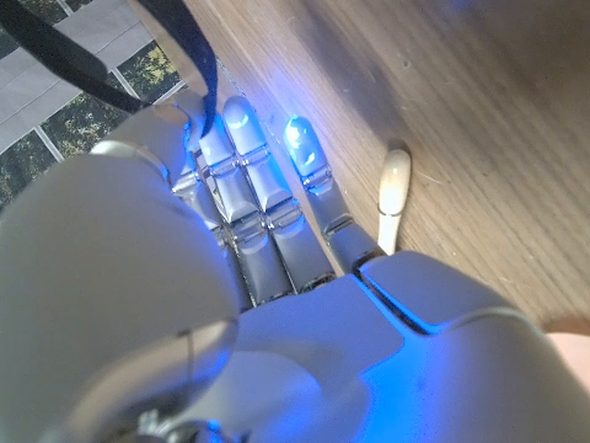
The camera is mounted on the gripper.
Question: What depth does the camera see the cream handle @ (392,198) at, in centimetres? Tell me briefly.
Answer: The cream handle @ (392,198) sits about 18.6 cm away.

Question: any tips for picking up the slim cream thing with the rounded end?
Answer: grip it gently around the narrow part and lift it slowly so the rounded end doesn't swing or roll away.

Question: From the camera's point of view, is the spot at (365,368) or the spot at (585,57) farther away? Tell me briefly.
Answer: That's the spot at (585,57).

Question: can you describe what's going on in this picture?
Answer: a silvery robotic hand with jointed fingers fills much of the view, with bright blue light shining on it. it's over a wood-grain surface where a slim cream object with a rounded end can be seen. dark straps hang in at the top left, near a patch of grey and green.

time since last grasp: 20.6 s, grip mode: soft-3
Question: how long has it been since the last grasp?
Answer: 20.6 s

